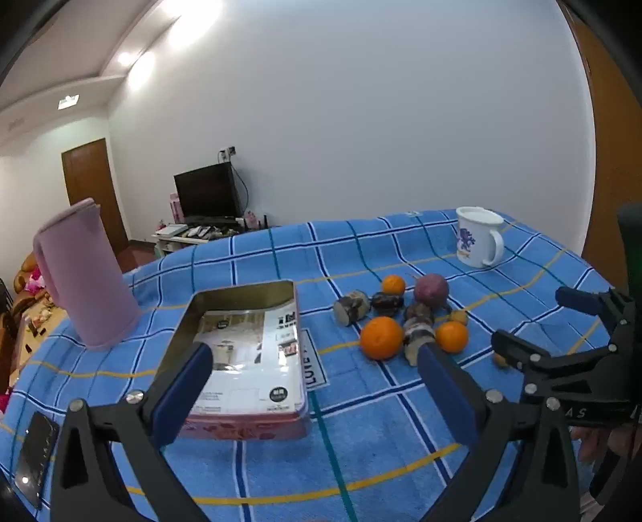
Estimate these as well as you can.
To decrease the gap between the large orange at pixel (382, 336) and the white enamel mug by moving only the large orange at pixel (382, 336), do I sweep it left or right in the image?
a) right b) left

a

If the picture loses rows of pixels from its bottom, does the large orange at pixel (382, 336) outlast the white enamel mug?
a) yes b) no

b

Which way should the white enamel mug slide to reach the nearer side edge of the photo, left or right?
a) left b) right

b

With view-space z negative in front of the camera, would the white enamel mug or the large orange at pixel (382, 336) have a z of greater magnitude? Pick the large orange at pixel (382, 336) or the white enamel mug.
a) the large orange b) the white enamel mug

b

